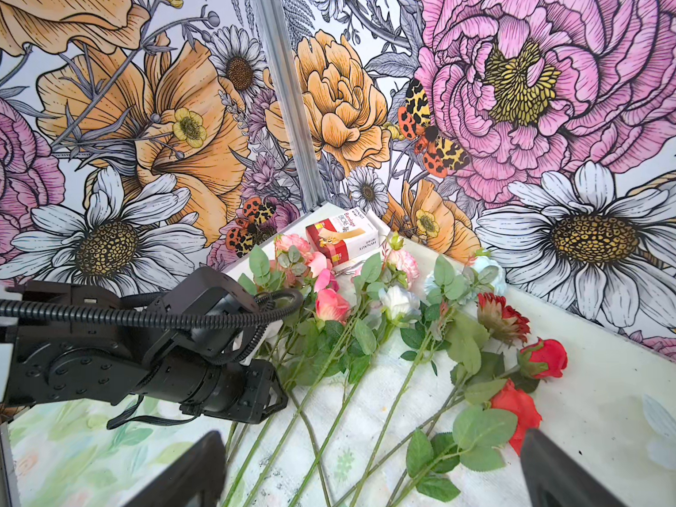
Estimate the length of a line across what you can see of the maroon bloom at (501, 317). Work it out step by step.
Actual span ≈ 5.0 cm
Edges: (489, 331), (511, 307)
Apparent span = √((511 − 489)² + (331 − 307)²) = 33 px
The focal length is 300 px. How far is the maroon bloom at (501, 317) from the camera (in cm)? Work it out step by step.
Depth = focal length × actual span ÷ apparent span = 300 × 5.0 ÷ 33 = 45.5 cm
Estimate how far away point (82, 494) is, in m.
0.377
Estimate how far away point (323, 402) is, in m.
0.430
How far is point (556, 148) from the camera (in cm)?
40.1
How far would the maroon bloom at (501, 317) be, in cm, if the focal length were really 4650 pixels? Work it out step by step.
Depth = focal length × actual span ÷ apparent span = 4650 × 5.0 ÷ 33 = 704.5 cm
